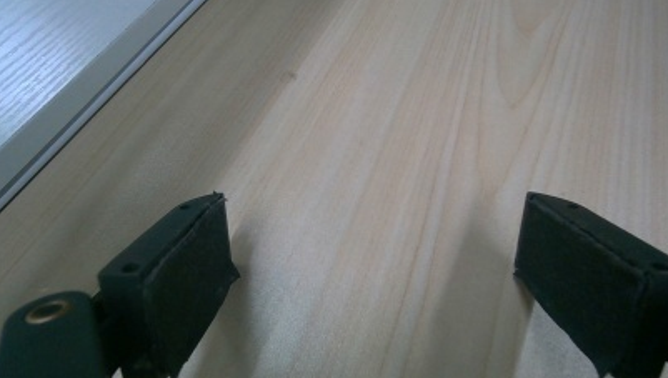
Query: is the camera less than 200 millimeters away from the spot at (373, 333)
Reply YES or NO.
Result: YES
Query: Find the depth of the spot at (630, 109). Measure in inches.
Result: approx. 6 inches
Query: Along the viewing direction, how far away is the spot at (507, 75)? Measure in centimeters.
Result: approx. 17 centimeters
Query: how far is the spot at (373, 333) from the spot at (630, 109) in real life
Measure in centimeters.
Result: approx. 15 centimeters
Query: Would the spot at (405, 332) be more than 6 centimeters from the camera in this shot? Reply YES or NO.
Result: YES
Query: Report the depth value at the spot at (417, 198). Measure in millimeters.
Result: approx. 140 millimeters
